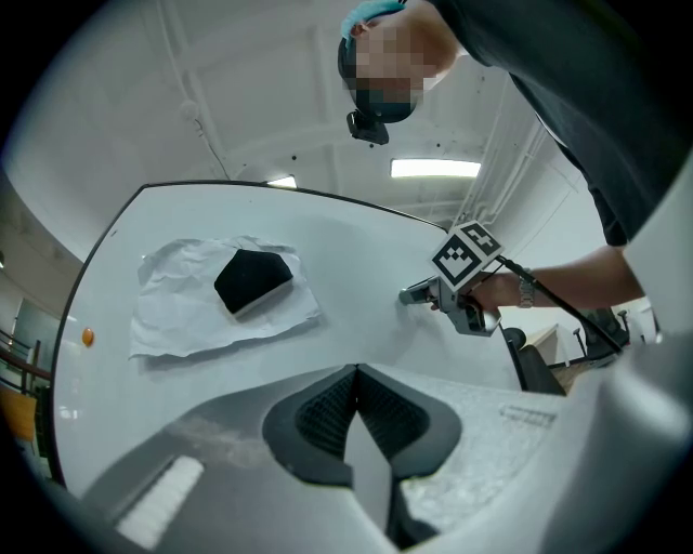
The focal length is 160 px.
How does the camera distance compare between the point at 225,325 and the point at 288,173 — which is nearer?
the point at 225,325

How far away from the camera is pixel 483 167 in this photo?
179.4 centimetres

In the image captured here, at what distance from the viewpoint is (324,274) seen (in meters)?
0.31

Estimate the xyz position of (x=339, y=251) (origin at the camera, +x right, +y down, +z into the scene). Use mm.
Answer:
(-26, -66, 361)

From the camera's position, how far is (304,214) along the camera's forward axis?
392mm

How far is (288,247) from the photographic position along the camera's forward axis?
0.973 feet

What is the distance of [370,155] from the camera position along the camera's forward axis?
6.667 feet

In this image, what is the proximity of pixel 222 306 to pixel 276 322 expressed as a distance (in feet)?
0.28

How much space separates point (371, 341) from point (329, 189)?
8.771 feet

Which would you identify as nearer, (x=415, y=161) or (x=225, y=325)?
(x=225, y=325)

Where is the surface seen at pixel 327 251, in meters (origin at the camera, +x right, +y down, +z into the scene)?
(-0.051, -0.064, 0.349)

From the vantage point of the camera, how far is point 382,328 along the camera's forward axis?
29.2cm

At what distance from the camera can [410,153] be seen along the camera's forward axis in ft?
6.67

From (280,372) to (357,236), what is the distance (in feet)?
1.14

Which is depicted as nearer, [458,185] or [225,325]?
[225,325]

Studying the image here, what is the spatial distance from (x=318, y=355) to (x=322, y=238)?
0.822 ft

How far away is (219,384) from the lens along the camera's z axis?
15.4 cm

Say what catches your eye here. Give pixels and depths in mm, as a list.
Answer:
- black eraser [250, 280]: 214 mm
